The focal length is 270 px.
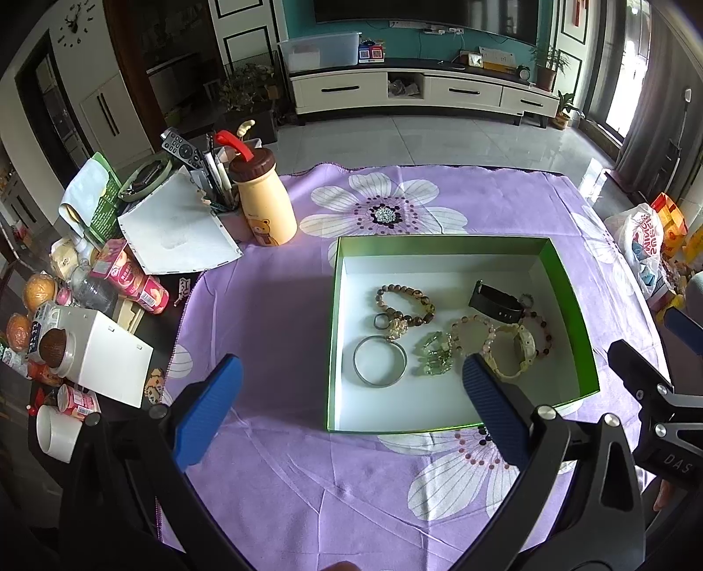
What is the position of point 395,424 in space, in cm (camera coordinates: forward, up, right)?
(24.7, -15.1, 4.5)

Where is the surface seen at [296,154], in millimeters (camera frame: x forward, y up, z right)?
(1396, 699, -310)

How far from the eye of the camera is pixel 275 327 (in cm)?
32.1

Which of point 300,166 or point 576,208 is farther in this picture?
point 300,166

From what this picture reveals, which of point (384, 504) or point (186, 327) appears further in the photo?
point (186, 327)

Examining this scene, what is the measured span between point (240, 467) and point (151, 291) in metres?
0.274

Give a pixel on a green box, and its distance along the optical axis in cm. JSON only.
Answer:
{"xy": [567, 281], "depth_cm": 24.4}

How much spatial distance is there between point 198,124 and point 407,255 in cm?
274.0

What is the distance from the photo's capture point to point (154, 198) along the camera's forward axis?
34.4 cm

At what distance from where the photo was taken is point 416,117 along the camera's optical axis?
5.203ft

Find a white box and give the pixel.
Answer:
(105,356)

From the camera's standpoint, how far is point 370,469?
0.729 feet

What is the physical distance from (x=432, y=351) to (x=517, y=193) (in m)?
0.374

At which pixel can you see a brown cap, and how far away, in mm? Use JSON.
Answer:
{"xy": [252, 165], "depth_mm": 295}

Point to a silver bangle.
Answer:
[380, 367]

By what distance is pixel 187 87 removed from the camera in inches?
85.93

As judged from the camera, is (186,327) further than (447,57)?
No

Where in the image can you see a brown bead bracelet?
(406, 300)

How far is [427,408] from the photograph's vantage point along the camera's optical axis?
0.253 meters

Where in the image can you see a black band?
(495, 303)

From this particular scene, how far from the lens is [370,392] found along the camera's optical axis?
269mm

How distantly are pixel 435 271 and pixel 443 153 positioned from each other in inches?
49.08

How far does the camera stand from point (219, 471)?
0.220 meters
